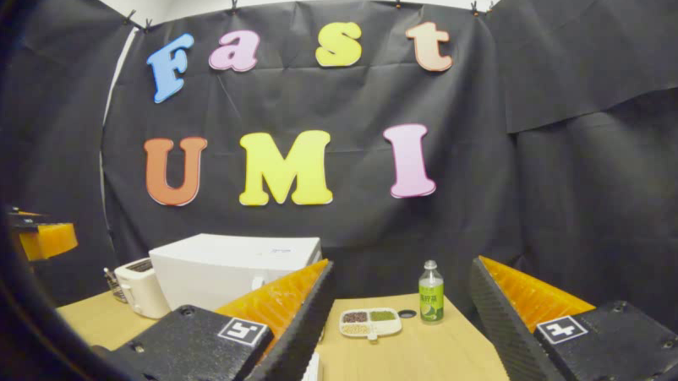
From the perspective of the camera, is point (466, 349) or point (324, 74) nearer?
point (466, 349)

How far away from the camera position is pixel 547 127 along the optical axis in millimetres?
679

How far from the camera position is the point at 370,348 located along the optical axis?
0.527 metres

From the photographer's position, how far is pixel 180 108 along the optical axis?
0.940 m

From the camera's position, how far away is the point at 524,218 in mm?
837

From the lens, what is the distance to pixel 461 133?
36.59 inches

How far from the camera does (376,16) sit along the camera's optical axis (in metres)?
0.938

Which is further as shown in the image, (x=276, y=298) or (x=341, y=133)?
(x=341, y=133)

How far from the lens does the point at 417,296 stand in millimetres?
790

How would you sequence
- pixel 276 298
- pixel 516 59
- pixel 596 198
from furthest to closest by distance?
pixel 516 59, pixel 596 198, pixel 276 298

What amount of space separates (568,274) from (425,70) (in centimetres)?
100.8

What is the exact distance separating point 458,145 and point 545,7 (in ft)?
2.363

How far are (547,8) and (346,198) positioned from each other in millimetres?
1091

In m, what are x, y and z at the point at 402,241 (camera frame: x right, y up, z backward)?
(0.221, -0.210, -0.939)

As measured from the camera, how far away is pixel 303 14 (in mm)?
934

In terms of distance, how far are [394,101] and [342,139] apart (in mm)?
253

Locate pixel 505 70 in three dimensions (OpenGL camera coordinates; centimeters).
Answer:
(66.9, 54.9, -85.0)
